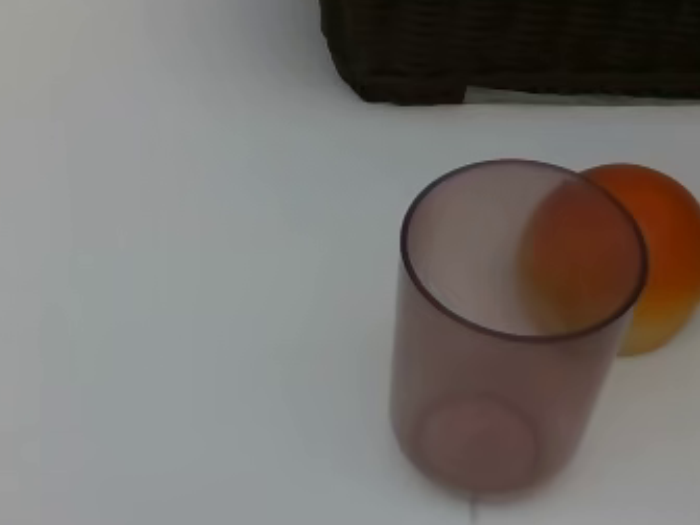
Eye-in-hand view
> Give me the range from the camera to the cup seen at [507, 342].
34.6 centimeters.
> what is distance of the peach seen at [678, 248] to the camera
44.9 centimeters.
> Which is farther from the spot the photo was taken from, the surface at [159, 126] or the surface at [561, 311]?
The surface at [159, 126].
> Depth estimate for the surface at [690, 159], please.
53.1 centimeters.
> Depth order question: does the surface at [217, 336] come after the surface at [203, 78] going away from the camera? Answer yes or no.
No.
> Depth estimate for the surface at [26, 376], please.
45.1 centimeters.
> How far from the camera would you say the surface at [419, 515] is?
42.3 centimeters.
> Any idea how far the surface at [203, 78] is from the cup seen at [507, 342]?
25.3 centimeters.
